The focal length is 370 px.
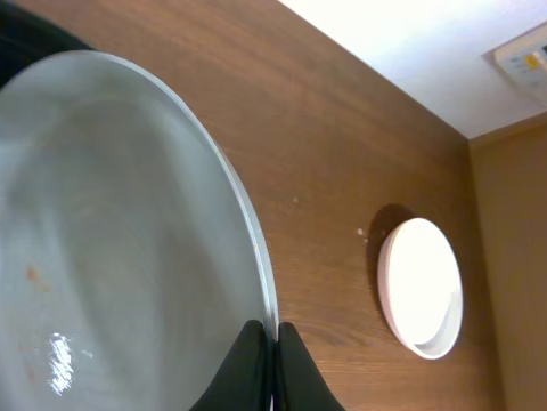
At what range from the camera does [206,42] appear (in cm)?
39.1

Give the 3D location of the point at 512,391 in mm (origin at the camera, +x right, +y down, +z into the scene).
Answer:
(400, 311, 621)

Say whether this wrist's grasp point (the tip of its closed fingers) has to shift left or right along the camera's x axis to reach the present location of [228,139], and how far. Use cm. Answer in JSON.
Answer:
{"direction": "left", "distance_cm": 4.5}

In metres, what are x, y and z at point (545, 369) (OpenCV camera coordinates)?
(0.437, 0.263, 0.596)

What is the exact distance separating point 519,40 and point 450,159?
9.21 inches

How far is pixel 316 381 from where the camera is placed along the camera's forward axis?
6.4 cm

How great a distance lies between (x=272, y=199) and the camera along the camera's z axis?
0.397m

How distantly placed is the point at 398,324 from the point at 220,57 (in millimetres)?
377

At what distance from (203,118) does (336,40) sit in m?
0.298

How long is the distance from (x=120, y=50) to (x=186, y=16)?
3.74 inches

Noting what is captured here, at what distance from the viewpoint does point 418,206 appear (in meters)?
0.592

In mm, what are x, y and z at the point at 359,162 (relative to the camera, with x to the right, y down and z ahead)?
(119, -59, 516)

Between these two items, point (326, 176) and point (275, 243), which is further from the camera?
point (326, 176)

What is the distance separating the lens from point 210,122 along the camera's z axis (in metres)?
0.369

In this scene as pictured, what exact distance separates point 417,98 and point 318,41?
251 mm

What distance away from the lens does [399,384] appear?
45.7 cm

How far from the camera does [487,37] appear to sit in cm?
53.6

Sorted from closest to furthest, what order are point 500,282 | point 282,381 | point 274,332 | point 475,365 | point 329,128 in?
point 282,381
point 274,332
point 329,128
point 475,365
point 500,282

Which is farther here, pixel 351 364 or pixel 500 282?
pixel 500 282

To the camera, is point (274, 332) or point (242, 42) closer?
point (274, 332)

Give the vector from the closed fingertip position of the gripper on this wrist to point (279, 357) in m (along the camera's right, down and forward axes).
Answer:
(0.003, -0.005, -0.022)

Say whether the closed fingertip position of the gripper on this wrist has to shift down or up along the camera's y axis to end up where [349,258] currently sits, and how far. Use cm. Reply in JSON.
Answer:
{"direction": "down", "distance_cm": 3.0}

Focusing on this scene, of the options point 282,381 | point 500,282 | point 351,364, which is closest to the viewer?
point 282,381

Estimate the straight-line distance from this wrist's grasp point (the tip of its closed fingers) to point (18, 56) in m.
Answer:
0.289

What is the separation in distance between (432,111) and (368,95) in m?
0.204

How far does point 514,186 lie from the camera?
27.64 inches

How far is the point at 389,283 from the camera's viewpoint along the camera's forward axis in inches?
18.01
